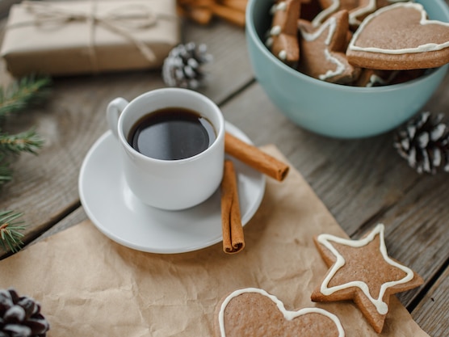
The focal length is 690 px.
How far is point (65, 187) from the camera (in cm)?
48.7
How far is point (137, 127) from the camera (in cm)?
44.8
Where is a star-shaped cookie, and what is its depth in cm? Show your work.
Pixel: (362, 274)
Edge pixels: (315, 242), (400, 292)
Size in pixels = √((400 − 315)² + (292 − 242)²) = 99 px
Actual size ≈ 6.2 cm
Depth = focal length × actual size ÷ size in pixels = 690 × 6.2 ÷ 99 = 43.2 cm
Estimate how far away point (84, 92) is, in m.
0.551
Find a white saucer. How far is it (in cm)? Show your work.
Pixel: (152, 220)
Edge pixels: (79, 195), (252, 215)
Size in pixels = √((252 − 79)² + (215 − 195)²) = 174 px
Actual size ≈ 11.4 cm
Depth = focal length × actual size ÷ size in pixels = 690 × 11.4 ÷ 174 = 45.2 cm
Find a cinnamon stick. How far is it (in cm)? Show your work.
Pixel: (231, 212)
Edge pixels: (228, 159), (233, 253)
Size in pixels = √((233 − 228)² + (253 − 159)²) = 94 px
Actual size ≈ 6.1 cm
Depth = focal length × actual size ÷ size in pixels = 690 × 6.1 ÷ 94 = 44.8 cm
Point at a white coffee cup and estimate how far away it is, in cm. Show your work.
Pixel: (168, 172)
Edge pixels: (140, 94), (195, 204)
Size in pixels = √((195 − 140)² + (204 − 94)²) = 123 px
Actual size ≈ 7.7 cm
Depth = focal length × actual size ÷ size in pixels = 690 × 7.7 ÷ 123 = 43.2 cm
